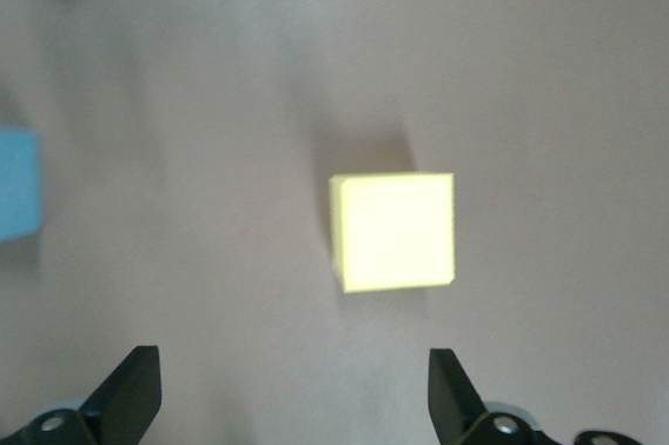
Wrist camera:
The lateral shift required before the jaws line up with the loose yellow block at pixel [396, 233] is 5.0 centimetres to the right.
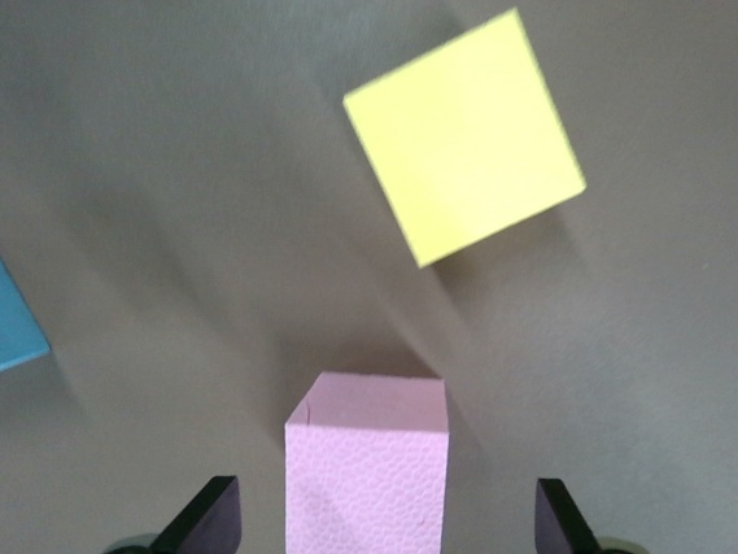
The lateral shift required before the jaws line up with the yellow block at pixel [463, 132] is 2.5 centimetres to the right.
